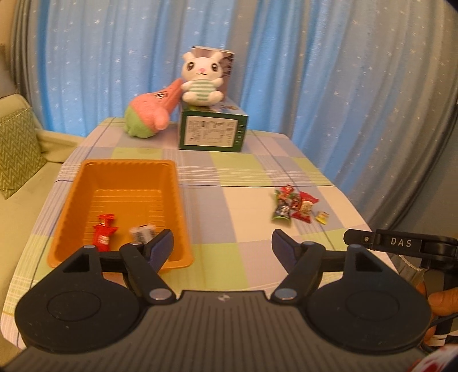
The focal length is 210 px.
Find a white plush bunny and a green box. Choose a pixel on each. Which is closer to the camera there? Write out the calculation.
White plush bunny: pixel (202, 73), depth ≈ 57.8 cm
Green box: pixel (217, 127), depth ≈ 63.9 cm
Compare the depths: 57.8 < 63.9
Closer to the camera: white plush bunny
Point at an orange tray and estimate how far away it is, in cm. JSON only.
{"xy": [140, 191], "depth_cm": 46.2}
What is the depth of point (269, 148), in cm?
79.1
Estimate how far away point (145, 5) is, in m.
0.657
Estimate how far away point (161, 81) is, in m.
0.920
